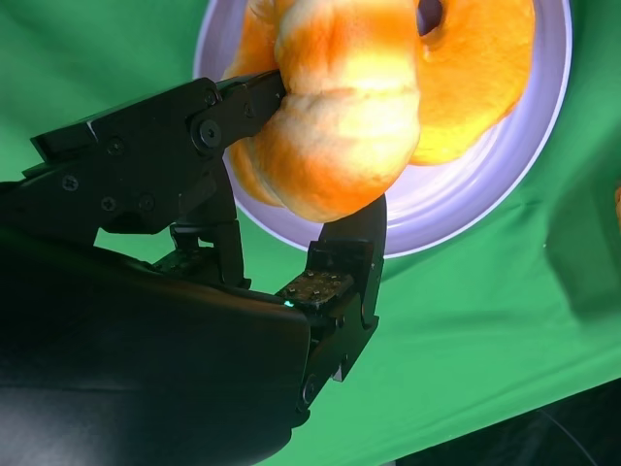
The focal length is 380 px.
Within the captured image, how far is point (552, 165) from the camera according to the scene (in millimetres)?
239

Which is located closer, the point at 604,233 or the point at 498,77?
the point at 498,77

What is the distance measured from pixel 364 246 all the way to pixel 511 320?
224mm

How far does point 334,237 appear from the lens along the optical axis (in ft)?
0.53

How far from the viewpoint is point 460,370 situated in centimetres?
34.3

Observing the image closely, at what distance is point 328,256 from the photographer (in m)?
0.16

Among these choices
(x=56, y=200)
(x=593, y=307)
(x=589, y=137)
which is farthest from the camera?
(x=593, y=307)

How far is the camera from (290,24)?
113mm

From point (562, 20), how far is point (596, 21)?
0.085ft

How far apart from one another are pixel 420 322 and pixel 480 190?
0.12 meters

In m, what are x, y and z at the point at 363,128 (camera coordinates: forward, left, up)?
(0.115, -0.015, 0.031)

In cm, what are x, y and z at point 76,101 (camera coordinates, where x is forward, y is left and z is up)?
(20.4, 13.0, 7.1)

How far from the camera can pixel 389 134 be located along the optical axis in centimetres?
11.7

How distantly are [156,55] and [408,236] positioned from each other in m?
0.18

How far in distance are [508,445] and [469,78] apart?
712mm

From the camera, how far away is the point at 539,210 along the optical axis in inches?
10.14

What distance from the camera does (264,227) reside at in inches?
9.37

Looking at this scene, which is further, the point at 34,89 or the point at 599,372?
the point at 599,372

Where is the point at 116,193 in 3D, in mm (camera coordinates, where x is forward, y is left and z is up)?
(93, 49, 10)

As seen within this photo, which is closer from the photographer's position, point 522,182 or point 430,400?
point 522,182

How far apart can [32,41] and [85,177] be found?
159 mm

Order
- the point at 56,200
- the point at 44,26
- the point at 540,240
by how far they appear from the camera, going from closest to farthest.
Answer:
the point at 56,200 → the point at 44,26 → the point at 540,240

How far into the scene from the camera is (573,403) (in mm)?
603
